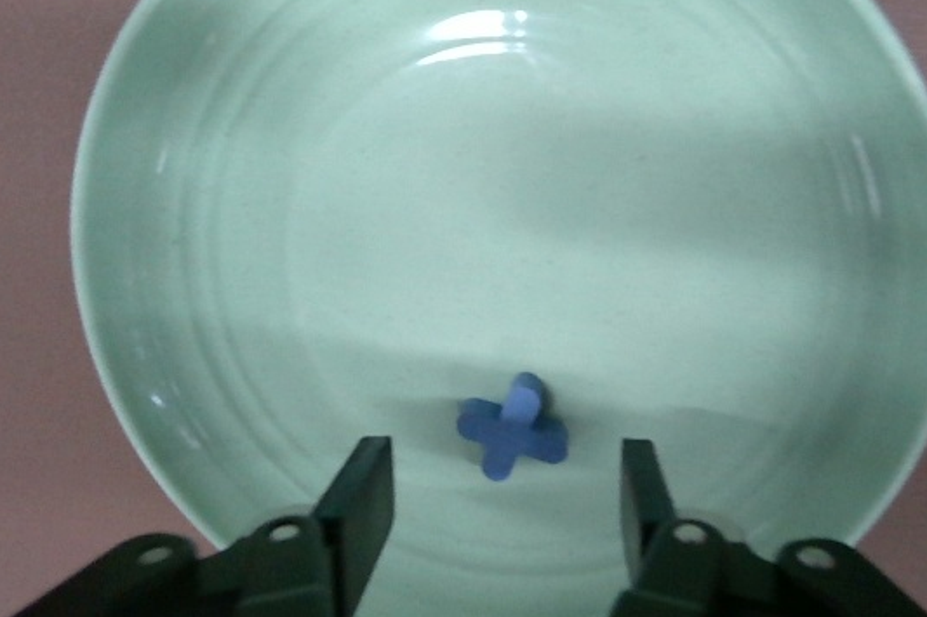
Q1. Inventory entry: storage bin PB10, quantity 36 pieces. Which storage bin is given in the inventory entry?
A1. Bin PB10

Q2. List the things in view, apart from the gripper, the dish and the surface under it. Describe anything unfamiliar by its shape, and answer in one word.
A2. cross

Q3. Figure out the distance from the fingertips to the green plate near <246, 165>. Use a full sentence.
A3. From the end effector fingertips to the green plate near <246, 165> it is 10.4 centimetres.

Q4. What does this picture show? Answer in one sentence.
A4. A small blue piece with rounded arms lies in a pale green dish on a pinkish-brown surface, with two black gripper fingers reaching in from the bottom edge.

